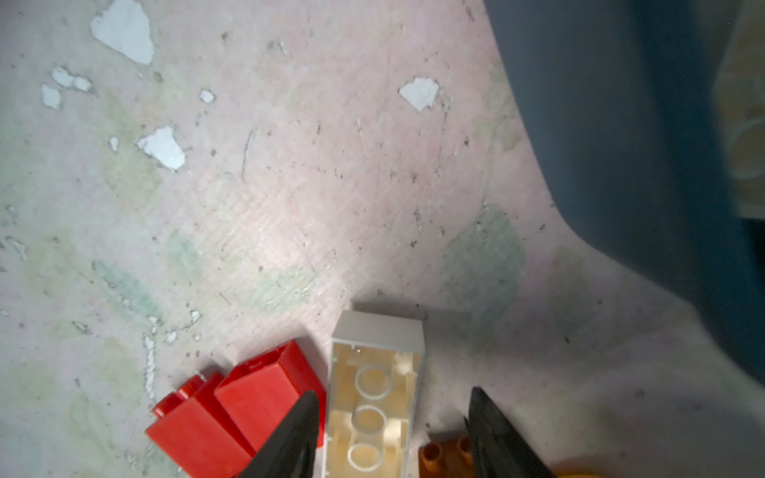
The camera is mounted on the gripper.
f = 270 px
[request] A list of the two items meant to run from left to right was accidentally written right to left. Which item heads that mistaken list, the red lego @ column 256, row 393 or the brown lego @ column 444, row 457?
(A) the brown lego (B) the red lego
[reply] A
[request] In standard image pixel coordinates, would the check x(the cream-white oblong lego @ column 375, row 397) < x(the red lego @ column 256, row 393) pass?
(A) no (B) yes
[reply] A
